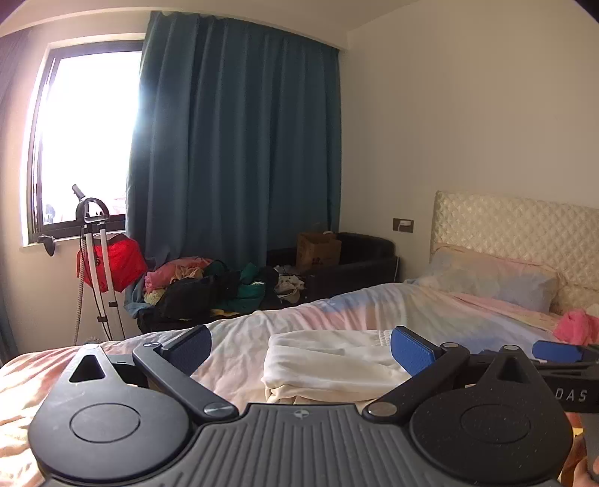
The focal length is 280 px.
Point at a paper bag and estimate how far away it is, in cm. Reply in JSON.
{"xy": [318, 251], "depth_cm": 185.5}
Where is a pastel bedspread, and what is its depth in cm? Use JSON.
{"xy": [374, 306], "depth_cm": 96.9}
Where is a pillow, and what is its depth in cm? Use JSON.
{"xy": [486, 277], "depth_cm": 100.8}
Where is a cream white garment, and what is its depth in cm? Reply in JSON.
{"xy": [325, 363], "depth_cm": 64.5}
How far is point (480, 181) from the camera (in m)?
1.21
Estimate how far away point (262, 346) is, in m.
0.74
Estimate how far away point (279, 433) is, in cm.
5.3
